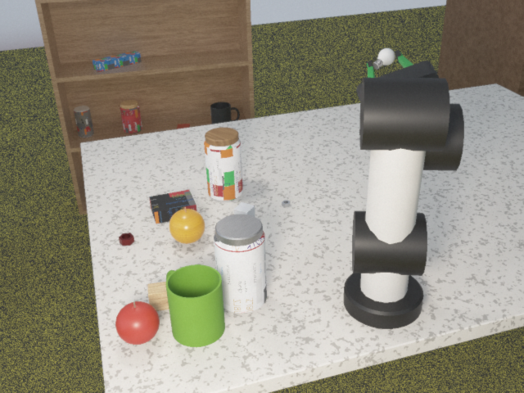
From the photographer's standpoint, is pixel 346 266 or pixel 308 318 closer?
pixel 308 318

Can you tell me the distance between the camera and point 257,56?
457.3cm

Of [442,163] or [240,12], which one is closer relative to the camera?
[442,163]

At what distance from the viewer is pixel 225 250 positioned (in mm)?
916

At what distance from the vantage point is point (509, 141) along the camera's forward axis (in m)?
1.529

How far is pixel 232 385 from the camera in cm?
84.5

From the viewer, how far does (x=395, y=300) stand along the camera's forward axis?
938 mm

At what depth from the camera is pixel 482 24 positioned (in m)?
2.242

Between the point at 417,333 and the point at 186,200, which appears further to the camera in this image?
the point at 186,200

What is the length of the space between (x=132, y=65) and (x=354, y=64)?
232.7 cm

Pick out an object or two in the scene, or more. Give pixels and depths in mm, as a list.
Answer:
- jar (241, 262): 920 mm
- mug (196, 313): 880 mm

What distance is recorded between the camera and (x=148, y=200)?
51.77 inches

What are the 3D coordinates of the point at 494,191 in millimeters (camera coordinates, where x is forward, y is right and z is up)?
(1303, 508, 10)

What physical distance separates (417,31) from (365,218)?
15.043 feet

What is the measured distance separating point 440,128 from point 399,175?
0.091 meters

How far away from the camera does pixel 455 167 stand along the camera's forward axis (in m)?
0.840

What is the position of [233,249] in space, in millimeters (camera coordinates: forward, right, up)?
(911, -43, -81)

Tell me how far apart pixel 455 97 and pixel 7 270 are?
1707 millimetres
